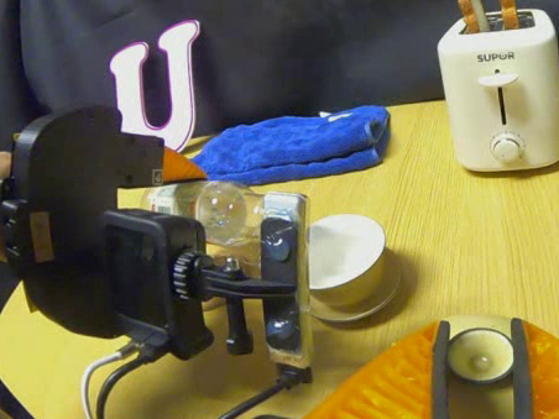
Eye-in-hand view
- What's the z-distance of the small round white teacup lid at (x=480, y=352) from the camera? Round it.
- 12 cm
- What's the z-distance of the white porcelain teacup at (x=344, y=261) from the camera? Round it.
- 29 cm
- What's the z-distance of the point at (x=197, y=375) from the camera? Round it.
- 32 cm
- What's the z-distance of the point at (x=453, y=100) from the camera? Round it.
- 36 cm
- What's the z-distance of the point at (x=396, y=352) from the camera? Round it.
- 12 cm
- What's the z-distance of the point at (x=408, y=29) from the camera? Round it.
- 55 cm
